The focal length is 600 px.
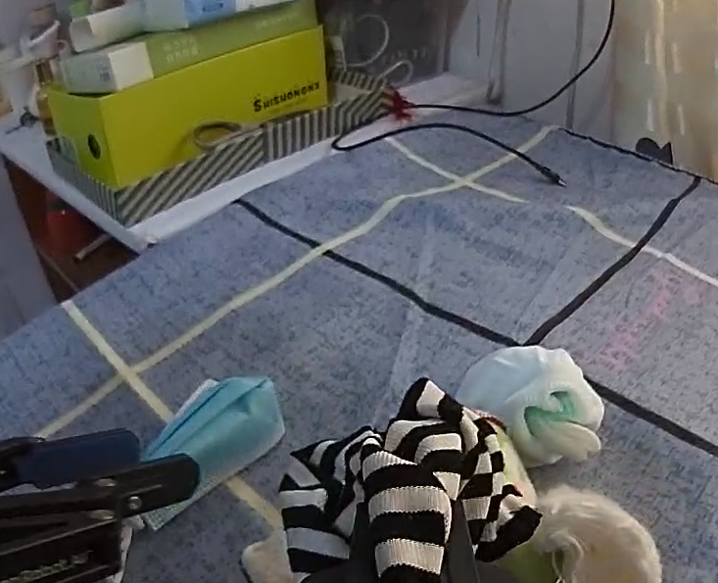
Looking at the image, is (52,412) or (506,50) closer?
(52,412)

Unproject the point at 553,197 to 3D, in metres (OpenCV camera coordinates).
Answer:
(0.154, -0.077, 0.461)

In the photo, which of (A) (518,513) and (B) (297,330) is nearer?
(A) (518,513)

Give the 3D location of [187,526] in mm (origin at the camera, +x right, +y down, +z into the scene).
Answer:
(-79, 104, 250)

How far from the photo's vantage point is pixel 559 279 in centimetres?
37.4

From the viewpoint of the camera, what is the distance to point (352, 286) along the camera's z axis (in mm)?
380

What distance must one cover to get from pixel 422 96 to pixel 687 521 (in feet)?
1.92

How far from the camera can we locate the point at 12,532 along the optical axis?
139 mm

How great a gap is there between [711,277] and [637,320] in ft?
0.29

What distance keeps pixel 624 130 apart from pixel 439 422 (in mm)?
504

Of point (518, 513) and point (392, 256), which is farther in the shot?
point (392, 256)

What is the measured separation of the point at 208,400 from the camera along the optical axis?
272mm

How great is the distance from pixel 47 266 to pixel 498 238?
3.118 ft

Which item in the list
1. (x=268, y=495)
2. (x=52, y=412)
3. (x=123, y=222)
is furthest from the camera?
(x=123, y=222)

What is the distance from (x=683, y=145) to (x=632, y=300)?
0.26m

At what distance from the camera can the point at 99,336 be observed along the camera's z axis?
14.24 inches

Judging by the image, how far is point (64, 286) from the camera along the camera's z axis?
1041mm

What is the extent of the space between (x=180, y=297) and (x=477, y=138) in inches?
12.67

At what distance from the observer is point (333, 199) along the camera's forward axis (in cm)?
46.8

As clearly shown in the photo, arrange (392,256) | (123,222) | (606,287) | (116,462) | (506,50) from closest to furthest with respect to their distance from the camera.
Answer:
(116,462), (606,287), (392,256), (123,222), (506,50)

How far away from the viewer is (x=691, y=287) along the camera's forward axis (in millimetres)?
365

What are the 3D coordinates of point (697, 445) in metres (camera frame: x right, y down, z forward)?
(0.166, 0.072, 0.255)

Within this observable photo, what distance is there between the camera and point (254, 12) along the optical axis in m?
0.55
